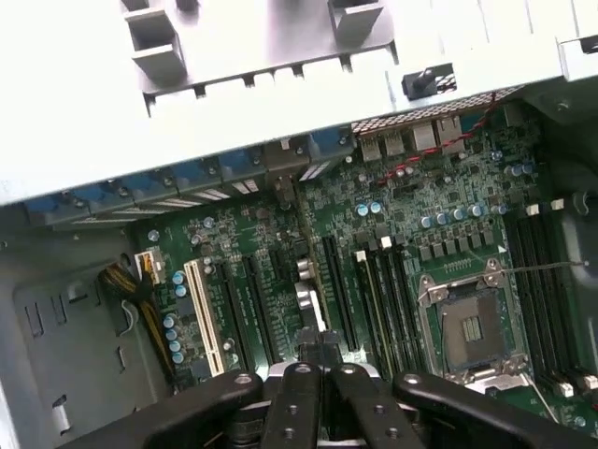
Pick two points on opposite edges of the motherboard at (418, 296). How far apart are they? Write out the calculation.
Actual size ≈ 31.6 cm
Endpoints: (169, 346), (565, 267)
Size in pixels = √((565 - 169)² + (346 - 267)²) = 404 px
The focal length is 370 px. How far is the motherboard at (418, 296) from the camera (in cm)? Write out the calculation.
Depth = focal length · actual size / size in pixels = 370 · 31.6 / 404 = 28.9 cm
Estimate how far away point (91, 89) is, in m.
0.29
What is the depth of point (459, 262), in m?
0.29
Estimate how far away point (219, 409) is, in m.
0.09
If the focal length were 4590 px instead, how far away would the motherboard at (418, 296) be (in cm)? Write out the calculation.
Depth = focal length · actual size / size in pixels = 4590 · 31.6 / 404 = 359.0 cm
